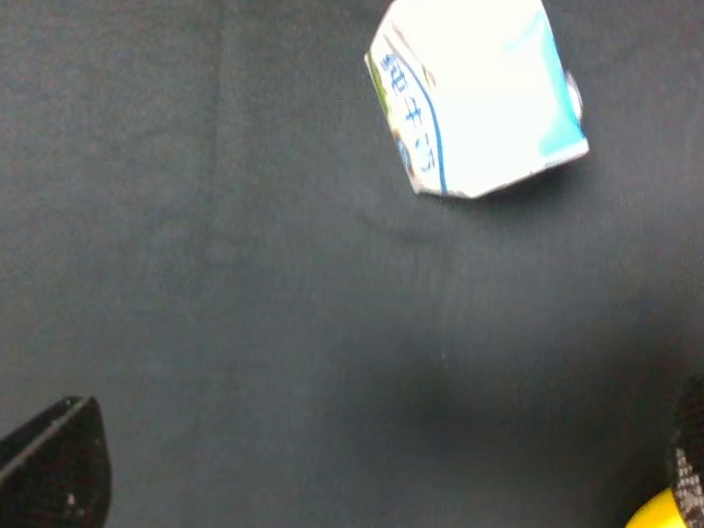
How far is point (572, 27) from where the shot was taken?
0.989ft

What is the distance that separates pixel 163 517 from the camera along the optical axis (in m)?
0.309

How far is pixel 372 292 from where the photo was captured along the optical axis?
0.305 m

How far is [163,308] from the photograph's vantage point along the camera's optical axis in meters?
0.299

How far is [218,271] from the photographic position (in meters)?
0.299

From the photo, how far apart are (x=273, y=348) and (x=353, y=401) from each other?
0.143 ft

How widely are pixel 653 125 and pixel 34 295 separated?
0.919 feet

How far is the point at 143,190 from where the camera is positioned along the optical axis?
0.293 meters

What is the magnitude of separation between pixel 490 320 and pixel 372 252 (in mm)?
62

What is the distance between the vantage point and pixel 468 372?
1.024 feet

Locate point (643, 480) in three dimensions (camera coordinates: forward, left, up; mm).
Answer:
(325, -138, -102)

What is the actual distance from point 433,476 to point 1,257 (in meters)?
0.212

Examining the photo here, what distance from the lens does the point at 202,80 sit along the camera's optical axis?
29.1 centimetres

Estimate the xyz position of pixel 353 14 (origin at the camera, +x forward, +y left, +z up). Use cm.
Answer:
(29.4, -0.1, 10.6)

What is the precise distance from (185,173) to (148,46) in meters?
0.054

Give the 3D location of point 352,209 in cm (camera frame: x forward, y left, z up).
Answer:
(30.1, 0.0, 2.4)

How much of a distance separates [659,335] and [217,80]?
22.9cm

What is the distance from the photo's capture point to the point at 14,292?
0.294 metres
